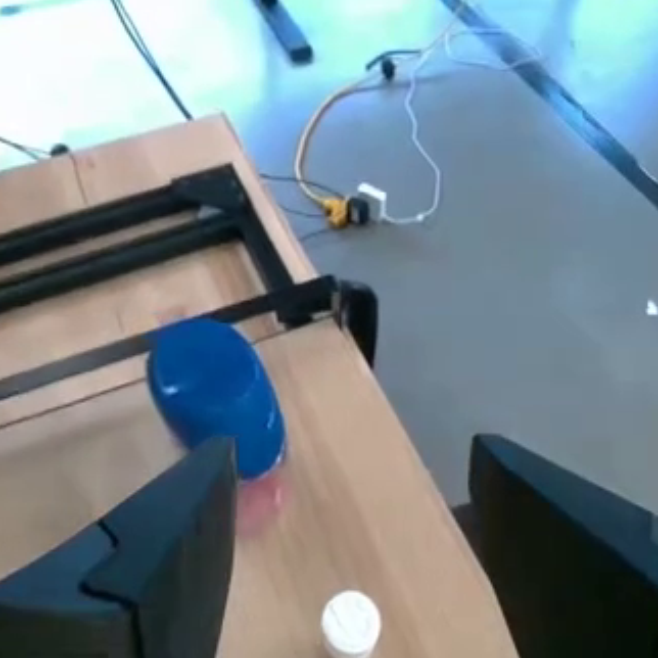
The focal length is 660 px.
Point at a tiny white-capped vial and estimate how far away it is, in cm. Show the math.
Pixel: (350, 622)
Endpoints: (325, 642), (378, 630)
Size in the image = √((378 - 325)² + (642 - 630)²) = 54 px
Actual size ≈ 1.7 cm
Depth = focal length · actual size / size in the image = 660 · 1.7 / 54 = 20.8 cm
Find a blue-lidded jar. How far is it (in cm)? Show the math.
Pixel: (209, 381)
Endpoints: (175, 324), (259, 475)
Size in the image = √((259 - 175)² + (475 - 324)²) = 173 px
Actual size ≈ 6.3 cm
Depth = focal length · actual size / size in the image = 660 · 6.3 / 173 = 24.0 cm
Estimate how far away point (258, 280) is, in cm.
57.1
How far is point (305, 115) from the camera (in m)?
2.09
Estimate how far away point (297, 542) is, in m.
0.29
